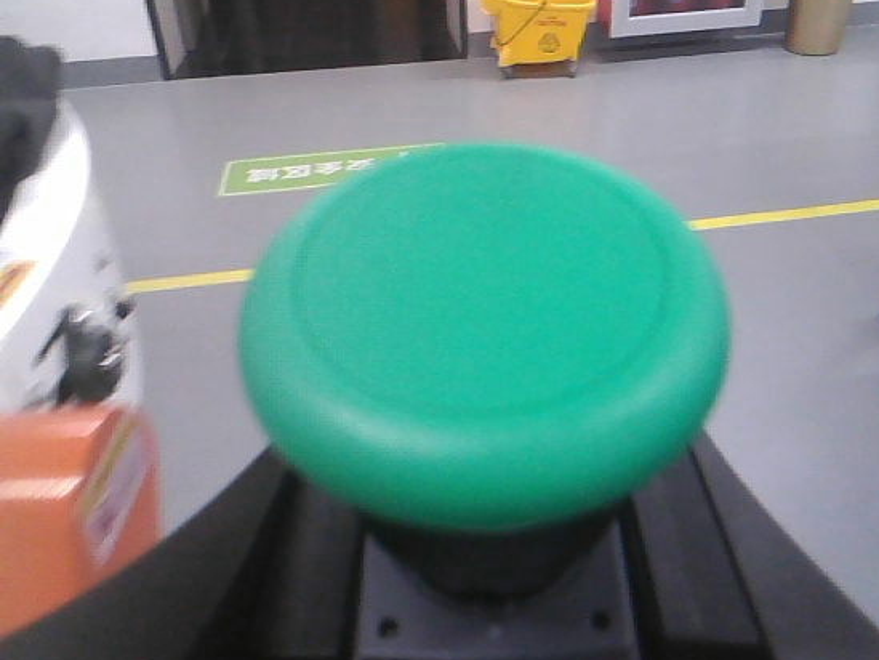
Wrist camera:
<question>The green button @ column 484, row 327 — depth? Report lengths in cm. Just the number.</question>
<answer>7.3</answer>
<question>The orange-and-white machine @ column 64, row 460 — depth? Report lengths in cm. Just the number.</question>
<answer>49.1</answer>
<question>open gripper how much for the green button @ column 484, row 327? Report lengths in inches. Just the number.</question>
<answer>1.8</answer>
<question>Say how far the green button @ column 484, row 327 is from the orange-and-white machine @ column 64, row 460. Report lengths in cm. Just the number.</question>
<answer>50.6</answer>
